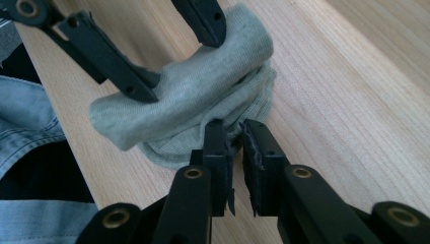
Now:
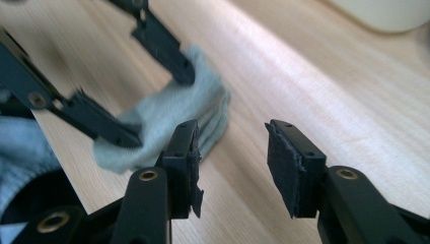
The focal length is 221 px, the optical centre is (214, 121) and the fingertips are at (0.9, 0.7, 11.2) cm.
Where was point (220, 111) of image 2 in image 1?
[263, 94]
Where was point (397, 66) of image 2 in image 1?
out of view
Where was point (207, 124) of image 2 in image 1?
[248, 107]
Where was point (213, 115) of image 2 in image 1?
[255, 97]
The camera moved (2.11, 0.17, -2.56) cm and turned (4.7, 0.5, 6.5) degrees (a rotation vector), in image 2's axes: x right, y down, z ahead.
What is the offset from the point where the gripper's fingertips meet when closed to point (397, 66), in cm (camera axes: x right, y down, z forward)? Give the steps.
Match in image 1: out of view, so can't triangulate
Depth by eye ≈ 13.8 cm
Right of the camera = (x − centre x) × depth ÷ focal length = (397 − 214) × 13.8 ÷ 221 = 11.4 cm
Down from the camera = (y − centre y) × depth ÷ focal length = (66 − 121) × 13.8 ÷ 221 = -3.4 cm
Offset = (right, down, depth) − fingertips = (11.4, -3.4, 13.8) − (0.9, 0.7, 11.2) = (10.5, -4.1, 2.6) cm
Between the fingers? no
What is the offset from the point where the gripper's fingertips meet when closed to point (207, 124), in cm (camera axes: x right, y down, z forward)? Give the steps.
Match in image 1: (248, 107)
Lens distortion: small
With the camera's turn undone = (248, 107) rotated by (-4.7, -0.5, -6.5) degrees = (245, 121)
Parallax in x = 245 − 207 = 38 px
Pixels from centre = 245 − 214 = 31 px
Depth = (focal length × move right − pixels from centre × move ahead) ÷ parallax = (221 × 2.11 − 31 × (-2.56)) ÷ 38 = (466.31 − (-79.36)) ÷ 38 = 545.67 ÷ 38 = 14.4 cm
Right of the camera = (x − centre x) × depth ÷ focal length = (207 − 214) × 14.4 ÷ 221 = -0.5 cm
Down from the camera = (y − centre y) × depth ÷ focal length = (124 − 121) × 14.4 ÷ 221 = 0.2 cm
Offset = (right, down, depth) − fingertips = (-0.5, 0.2, 14.4) − (0.9, 0.7, 11.2) = (-1.4, -0.5, 3.2) cm
Between the fingers? no
